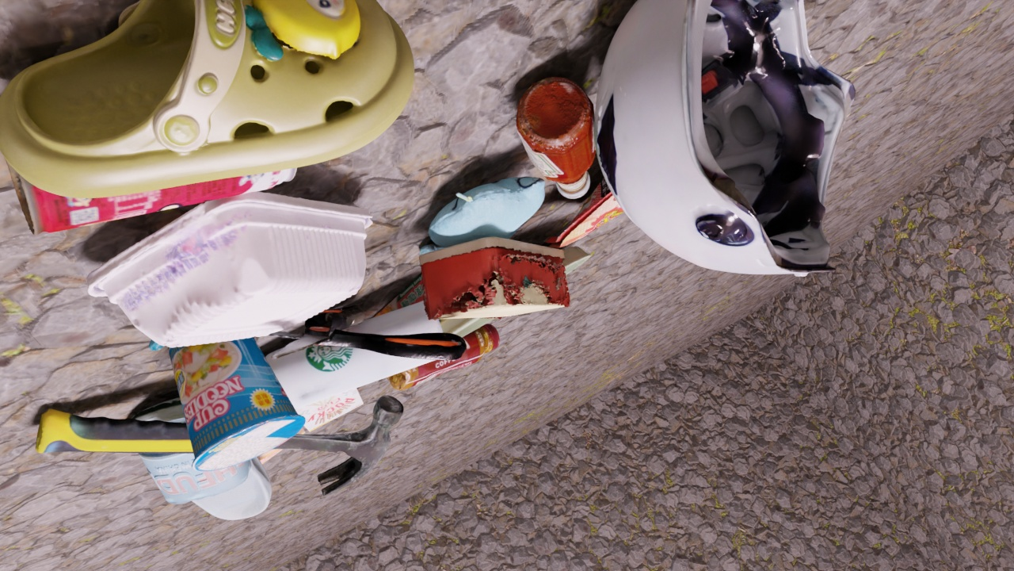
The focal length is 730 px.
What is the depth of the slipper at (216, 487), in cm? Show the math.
Edge pixels: (135, 417), (261, 512)
Real span across the line of sight ≈ 17.0 cm
Apparent span = √((261 − 135)² + (512 − 417)²) = 158 px
Depth = focal length × real span ÷ apparent span = 730 × 17.0 ÷ 158 = 78.5 cm
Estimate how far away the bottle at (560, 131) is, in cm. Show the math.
Edge pixels: (559, 77), (565, 198)
Real span across the line of sight ≈ 10.6 cm
Apparent span = √((565 − 559)² + (198 − 77)²) = 121 px
Depth = focal length × real span ÷ apparent span = 730 × 10.6 ÷ 121 = 64.0 cm
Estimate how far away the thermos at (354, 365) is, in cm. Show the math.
Edge pixels: (278, 382), (441, 326)
Real span across the line of sight ≈ 17.9 cm
Apparent span = √((441 − 278)² + (382 − 326)²) = 172 px
Depth = focal length × real span ÷ apparent span = 730 × 17.9 ÷ 172 = 76.0 cm
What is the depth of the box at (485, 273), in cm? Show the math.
Edge pixels: (423, 285), (564, 268)
Real span across the line of sight ≈ 13.9 cm
Apparent span = √((564 − 423)² + (285 − 268)²) = 142 px
Depth = focal length × real span ÷ apparent span = 730 × 13.9 ÷ 142 = 71.5 cm
